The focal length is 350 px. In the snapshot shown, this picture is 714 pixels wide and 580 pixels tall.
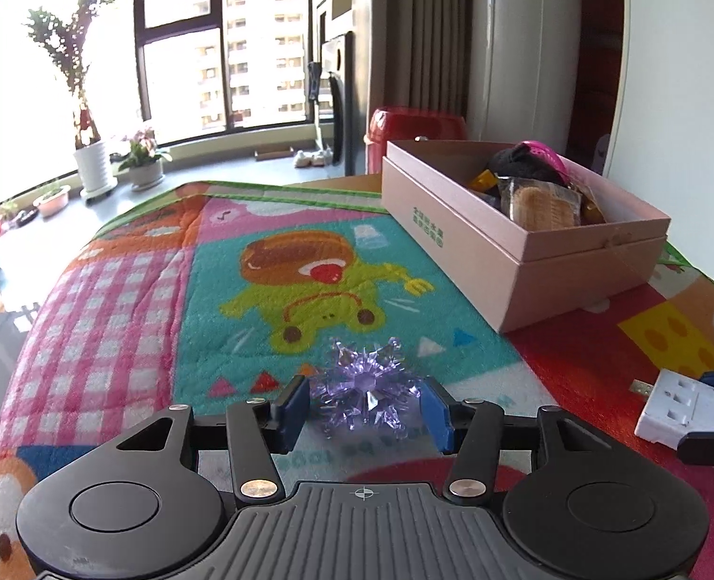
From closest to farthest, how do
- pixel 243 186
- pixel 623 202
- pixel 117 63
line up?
pixel 623 202
pixel 243 186
pixel 117 63

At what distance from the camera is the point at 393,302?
0.229 m

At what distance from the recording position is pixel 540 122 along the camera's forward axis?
0.848 metres

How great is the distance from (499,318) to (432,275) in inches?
2.69

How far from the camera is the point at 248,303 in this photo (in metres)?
0.228

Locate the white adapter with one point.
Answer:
[679, 410]

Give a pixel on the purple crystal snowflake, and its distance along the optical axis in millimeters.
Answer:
(365,389), 160 millimeters

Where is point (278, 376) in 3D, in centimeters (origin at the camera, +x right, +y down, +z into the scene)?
(-4.1, 4.5, 17.8)

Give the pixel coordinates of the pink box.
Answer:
[518,254]

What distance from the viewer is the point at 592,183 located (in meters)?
0.295

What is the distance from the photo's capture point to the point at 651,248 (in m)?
0.222

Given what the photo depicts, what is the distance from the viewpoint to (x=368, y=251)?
0.281 metres

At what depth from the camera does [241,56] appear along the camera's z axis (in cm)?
224.6

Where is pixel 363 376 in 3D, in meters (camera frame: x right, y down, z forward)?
(0.003, 0.041, 0.166)

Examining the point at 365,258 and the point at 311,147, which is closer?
the point at 365,258

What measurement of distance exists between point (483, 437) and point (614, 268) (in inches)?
8.50

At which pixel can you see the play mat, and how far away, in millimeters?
[140, 291], 236 millimeters

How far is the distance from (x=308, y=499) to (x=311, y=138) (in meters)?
2.876

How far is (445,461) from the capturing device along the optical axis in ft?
0.456

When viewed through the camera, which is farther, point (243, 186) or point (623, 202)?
point (243, 186)

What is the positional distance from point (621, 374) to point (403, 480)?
0.153 metres
